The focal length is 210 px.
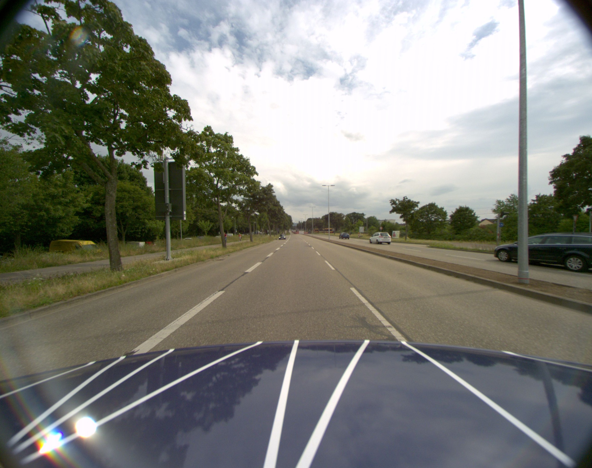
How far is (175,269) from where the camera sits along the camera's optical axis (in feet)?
31.6

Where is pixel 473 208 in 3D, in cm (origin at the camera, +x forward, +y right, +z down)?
(5889, 4999, -799)

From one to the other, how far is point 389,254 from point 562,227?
55517 millimetres

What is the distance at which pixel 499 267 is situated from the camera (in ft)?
28.8

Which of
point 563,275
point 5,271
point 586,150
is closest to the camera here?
point 563,275

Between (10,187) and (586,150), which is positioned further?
(586,150)

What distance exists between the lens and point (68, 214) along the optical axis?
2117 centimetres

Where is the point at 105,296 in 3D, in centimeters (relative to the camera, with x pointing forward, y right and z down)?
(593, -545, 170)

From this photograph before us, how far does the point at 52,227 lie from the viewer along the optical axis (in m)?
21.0

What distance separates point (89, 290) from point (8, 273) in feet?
22.8

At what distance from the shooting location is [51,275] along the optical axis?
28.1 feet

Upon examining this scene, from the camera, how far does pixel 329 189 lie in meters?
38.4

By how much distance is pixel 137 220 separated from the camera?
3182 centimetres

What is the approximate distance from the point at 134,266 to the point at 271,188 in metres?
22.6

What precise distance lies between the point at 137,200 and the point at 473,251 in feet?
139

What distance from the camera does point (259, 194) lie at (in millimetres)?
29872

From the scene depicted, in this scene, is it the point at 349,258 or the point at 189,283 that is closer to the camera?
the point at 189,283

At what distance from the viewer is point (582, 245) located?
7.94 metres

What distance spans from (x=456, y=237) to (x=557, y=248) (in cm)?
5822

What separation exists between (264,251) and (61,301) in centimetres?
1564

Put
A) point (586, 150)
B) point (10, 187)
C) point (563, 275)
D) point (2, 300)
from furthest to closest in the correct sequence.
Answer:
point (586, 150), point (10, 187), point (563, 275), point (2, 300)

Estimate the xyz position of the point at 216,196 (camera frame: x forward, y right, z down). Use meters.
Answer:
(19.54, -7.56, -3.70)

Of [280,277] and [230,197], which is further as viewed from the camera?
[230,197]
